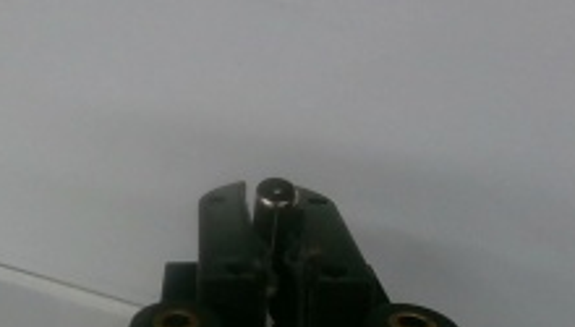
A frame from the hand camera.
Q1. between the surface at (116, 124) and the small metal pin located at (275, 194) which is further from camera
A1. That's the surface at (116, 124).

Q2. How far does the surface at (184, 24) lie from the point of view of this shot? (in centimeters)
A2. The camera is 19.9 cm from the surface at (184, 24).

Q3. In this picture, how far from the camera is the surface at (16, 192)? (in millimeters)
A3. I'd say 162 mm.

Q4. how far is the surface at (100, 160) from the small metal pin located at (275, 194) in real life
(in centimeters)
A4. The distance is about 9.0 cm.

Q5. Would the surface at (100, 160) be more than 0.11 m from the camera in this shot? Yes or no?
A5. Yes

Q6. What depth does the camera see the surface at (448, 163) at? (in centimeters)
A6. 16.6 cm, roughly.

